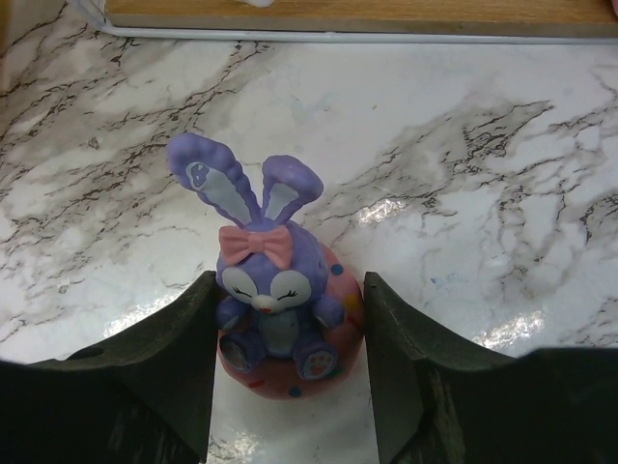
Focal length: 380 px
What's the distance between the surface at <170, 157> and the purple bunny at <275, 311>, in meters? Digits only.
0.054
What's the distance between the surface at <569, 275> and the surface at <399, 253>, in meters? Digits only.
0.069
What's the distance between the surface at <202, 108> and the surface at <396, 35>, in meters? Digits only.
0.094
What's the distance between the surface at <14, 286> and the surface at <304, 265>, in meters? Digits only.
0.153
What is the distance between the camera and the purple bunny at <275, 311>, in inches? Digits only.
4.6
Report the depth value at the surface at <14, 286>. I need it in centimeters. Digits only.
17.7
